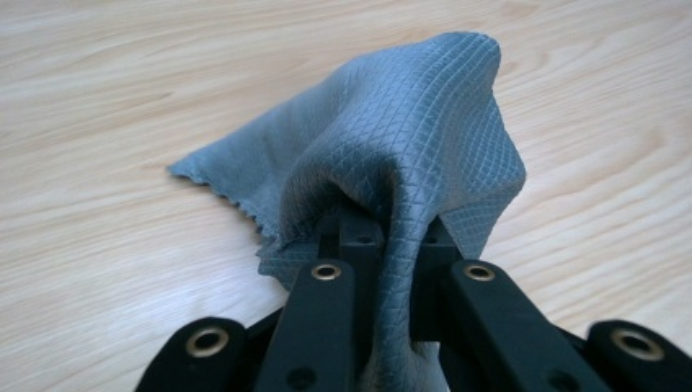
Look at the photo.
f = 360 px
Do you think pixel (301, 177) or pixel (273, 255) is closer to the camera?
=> pixel (301, 177)
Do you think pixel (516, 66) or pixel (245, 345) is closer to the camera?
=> pixel (245, 345)
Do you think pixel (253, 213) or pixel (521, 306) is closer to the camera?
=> pixel (521, 306)
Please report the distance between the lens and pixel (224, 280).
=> around 16.9 cm
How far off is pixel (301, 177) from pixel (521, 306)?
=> around 6.3 cm
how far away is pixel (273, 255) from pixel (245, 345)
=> around 9.6 cm
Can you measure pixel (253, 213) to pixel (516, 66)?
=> around 23.3 cm
